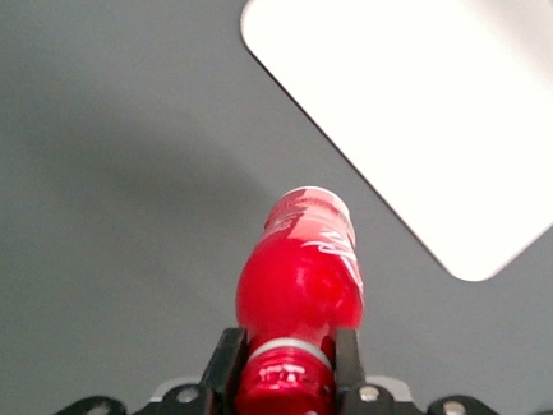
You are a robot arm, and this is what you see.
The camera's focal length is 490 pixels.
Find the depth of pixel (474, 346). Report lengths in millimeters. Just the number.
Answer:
558
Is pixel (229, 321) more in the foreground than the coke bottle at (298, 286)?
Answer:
No.
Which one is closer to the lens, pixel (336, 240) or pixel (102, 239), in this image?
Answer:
pixel (336, 240)
